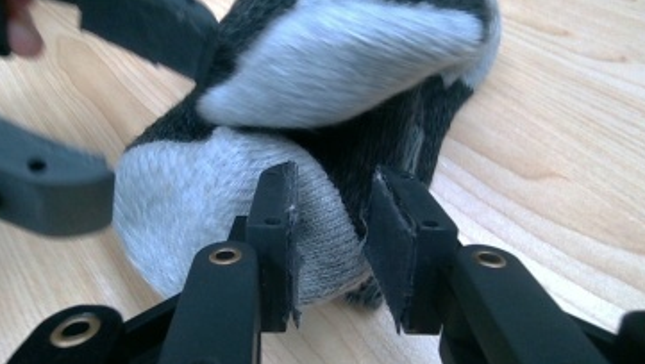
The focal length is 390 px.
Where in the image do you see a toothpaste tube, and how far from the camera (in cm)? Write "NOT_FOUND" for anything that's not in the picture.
NOT_FOUND
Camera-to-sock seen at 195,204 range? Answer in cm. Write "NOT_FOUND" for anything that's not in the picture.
Approximately 10.4 cm
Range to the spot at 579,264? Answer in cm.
Approximately 15.9 cm
